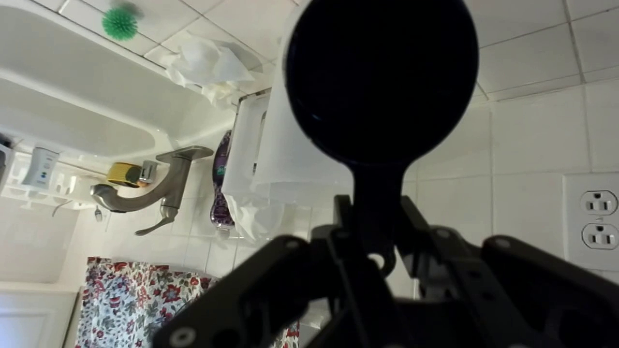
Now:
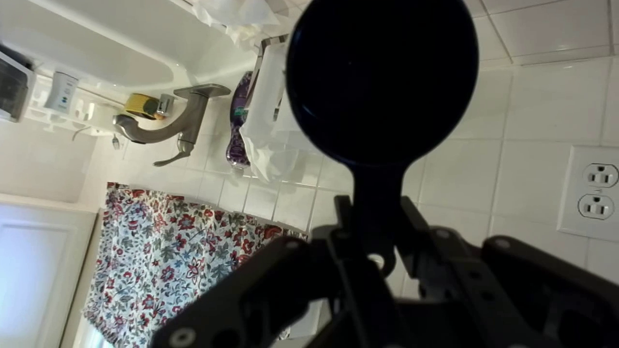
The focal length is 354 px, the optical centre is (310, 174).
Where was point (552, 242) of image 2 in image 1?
hidden
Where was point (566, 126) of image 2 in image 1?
[553, 155]
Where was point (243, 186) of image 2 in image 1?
[230, 249]
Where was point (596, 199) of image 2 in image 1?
[600, 228]
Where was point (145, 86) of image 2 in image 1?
[127, 154]
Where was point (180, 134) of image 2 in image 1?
[163, 200]
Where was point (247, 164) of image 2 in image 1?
[232, 224]
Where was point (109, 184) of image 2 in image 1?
[90, 259]
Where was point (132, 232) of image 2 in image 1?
[114, 310]
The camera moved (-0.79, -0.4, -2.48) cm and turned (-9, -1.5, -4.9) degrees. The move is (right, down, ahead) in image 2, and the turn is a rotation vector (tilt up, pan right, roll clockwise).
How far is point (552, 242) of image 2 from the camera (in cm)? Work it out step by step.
Match in image 1: hidden, so can't triangulate
Estimated depth ≈ 46.5 cm
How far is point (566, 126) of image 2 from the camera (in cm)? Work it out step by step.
Match in image 1: (553, 155)
Lens distortion: small
Corrected for the turn = (553, 155) rotated by (9, 1.5, 4.9) degrees = (574, 120)
Disparity in x = 574 − 566 = 8 px, too small to triangulate
Estimated depth ≈ 47.5 cm
